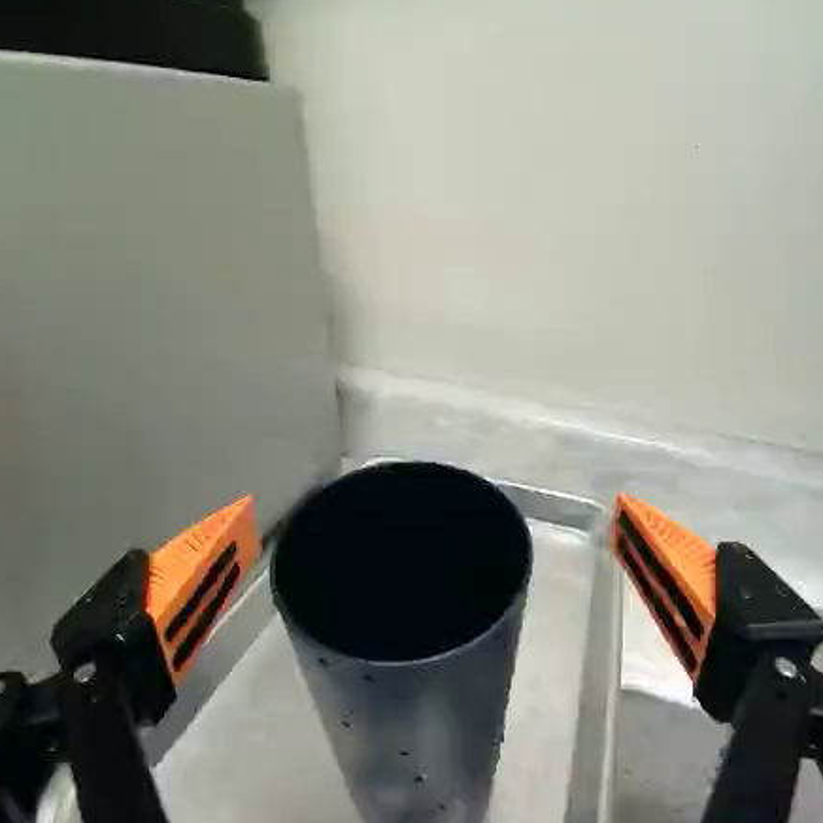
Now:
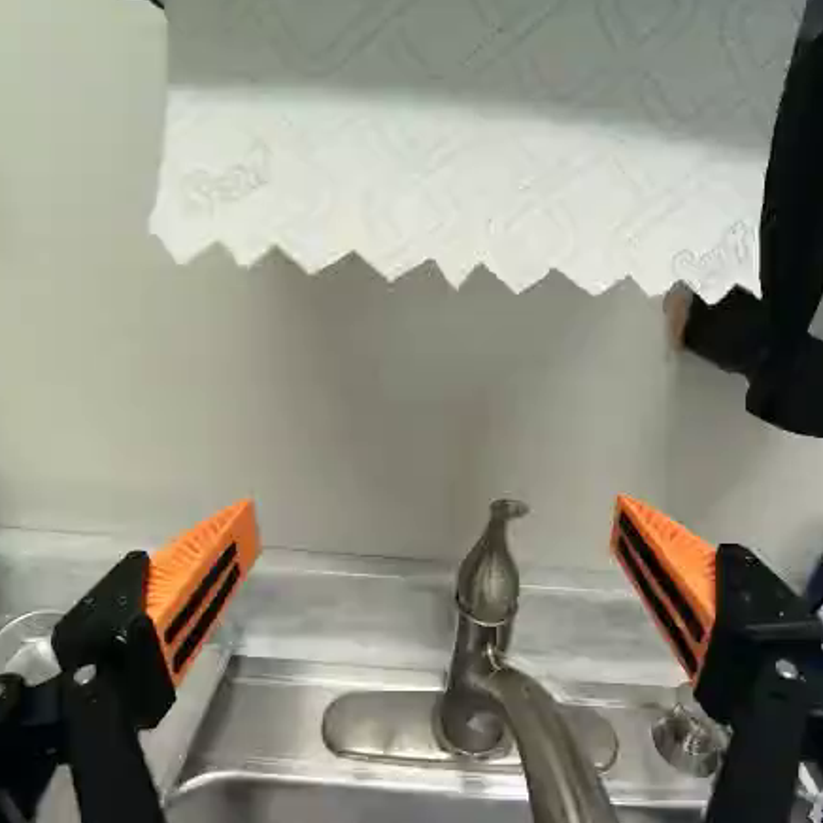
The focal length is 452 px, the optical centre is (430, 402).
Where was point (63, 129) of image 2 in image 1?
out of view
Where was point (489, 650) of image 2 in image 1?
out of view
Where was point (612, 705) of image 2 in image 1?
out of view
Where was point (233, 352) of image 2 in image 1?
[733, 113]
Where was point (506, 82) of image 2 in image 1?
out of view
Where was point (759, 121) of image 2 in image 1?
out of view
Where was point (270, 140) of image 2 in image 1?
out of view
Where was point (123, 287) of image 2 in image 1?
[598, 23]
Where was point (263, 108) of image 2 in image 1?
out of view
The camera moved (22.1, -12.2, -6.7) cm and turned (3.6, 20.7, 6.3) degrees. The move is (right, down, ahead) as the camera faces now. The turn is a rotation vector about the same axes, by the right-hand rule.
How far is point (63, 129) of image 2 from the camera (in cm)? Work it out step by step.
Match in image 1: out of view, so can't triangulate
Depth by eye ≈ 31.8 cm
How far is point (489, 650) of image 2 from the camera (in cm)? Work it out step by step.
Match in image 1: out of view, so can't triangulate
Depth by eye ≈ 33.5 cm
